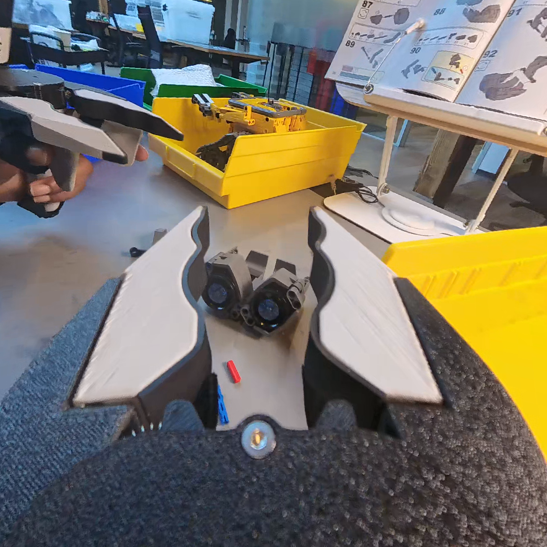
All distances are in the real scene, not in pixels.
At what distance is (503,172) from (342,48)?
10.40 inches

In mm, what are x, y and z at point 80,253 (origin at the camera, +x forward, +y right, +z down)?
(292, -190, -21)

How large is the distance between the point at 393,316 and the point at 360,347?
0.01 metres

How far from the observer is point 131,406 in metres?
0.06

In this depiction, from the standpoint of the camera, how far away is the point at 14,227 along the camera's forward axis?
0.30 m

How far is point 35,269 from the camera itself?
266 millimetres

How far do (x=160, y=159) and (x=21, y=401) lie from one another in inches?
20.95

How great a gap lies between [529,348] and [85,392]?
34.5 centimetres

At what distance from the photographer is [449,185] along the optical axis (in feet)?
6.35

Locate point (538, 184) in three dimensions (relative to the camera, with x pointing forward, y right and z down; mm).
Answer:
(1681, 1422, -495)

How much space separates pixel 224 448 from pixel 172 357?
2.5 centimetres

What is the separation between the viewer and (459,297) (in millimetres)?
250

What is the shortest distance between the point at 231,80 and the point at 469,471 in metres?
0.95

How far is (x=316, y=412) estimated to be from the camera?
0.21 metres

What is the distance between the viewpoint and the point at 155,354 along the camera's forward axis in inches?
2.80

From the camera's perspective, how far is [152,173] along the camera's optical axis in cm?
46.4

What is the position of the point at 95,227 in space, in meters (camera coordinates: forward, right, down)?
(0.327, -0.198, -0.052)

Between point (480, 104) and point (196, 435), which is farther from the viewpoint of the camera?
point (480, 104)

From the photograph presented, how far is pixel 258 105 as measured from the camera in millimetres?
416
